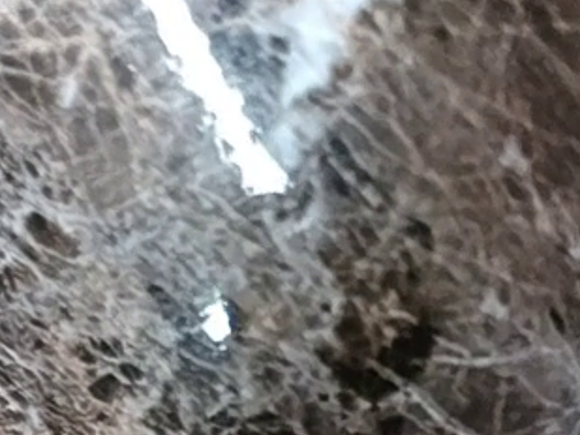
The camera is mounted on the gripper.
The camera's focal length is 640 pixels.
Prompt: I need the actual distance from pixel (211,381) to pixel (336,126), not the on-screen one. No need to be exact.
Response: About 4 cm.

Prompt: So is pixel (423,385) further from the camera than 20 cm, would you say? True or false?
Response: False.

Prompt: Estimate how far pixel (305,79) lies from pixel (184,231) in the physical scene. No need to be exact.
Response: About 2 cm.

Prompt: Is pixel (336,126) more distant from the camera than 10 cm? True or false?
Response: False.

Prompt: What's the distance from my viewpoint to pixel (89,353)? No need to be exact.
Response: About 8 cm.

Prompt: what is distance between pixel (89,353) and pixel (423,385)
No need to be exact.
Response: About 4 cm.

